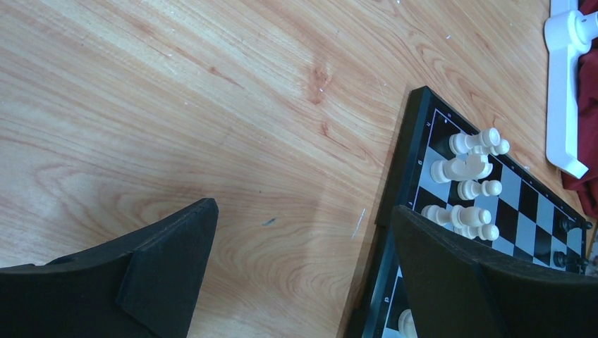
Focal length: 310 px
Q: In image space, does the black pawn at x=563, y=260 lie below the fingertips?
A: yes
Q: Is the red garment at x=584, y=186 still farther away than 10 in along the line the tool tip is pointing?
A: no
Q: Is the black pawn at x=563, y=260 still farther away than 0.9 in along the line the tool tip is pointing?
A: yes
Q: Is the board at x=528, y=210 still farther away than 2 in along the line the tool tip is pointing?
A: yes
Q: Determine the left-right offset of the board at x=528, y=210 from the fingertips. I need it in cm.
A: 20.8 cm right
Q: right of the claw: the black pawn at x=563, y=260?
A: yes
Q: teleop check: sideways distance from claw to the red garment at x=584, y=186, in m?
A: 0.336 m right
